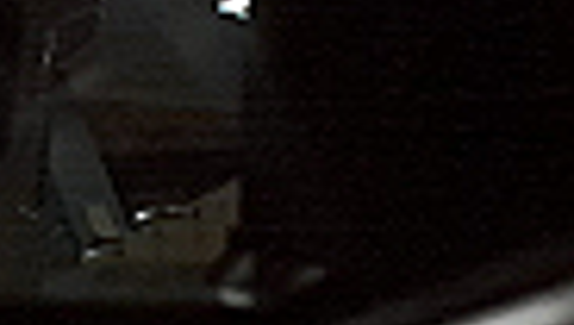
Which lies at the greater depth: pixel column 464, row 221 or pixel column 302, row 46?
pixel column 302, row 46
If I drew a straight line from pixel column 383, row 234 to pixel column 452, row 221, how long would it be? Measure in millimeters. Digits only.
6
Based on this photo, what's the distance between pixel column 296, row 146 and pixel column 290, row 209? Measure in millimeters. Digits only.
7
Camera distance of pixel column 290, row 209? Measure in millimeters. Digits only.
55
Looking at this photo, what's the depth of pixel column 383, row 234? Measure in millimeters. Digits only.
47
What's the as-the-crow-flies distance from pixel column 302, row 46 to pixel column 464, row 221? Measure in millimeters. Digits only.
30
